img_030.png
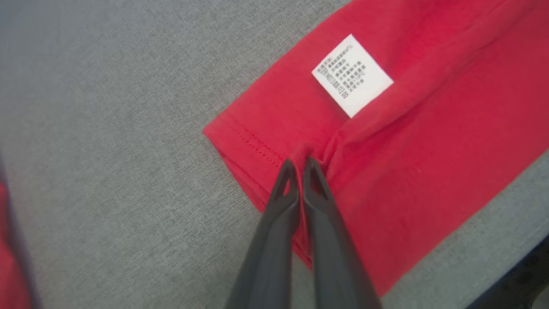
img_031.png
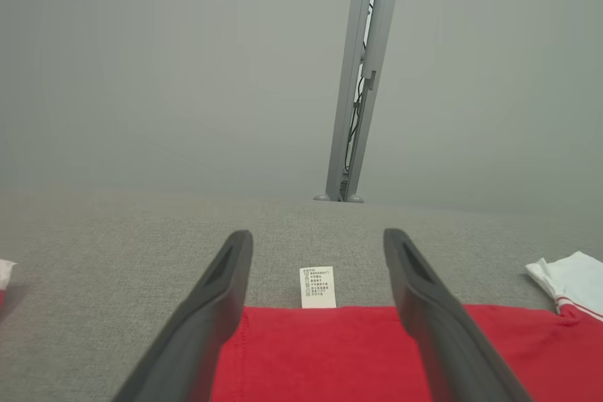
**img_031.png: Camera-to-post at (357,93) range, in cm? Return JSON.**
{"answer_cm": 63.6}

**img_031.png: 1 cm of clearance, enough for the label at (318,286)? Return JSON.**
{"answer": false}

